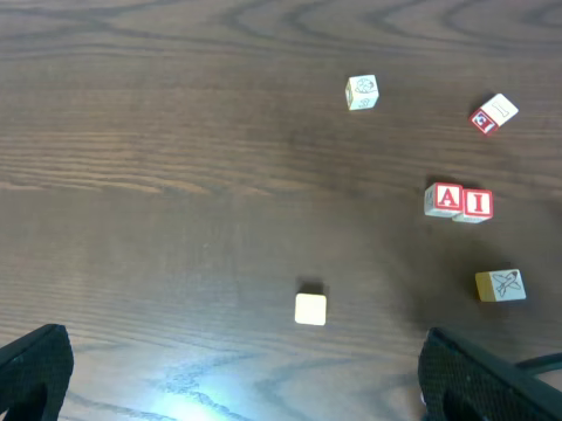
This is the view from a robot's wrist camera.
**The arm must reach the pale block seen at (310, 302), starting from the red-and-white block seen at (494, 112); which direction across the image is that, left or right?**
left

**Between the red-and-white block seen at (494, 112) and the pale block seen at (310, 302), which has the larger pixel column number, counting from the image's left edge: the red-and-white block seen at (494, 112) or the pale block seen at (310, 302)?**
the red-and-white block

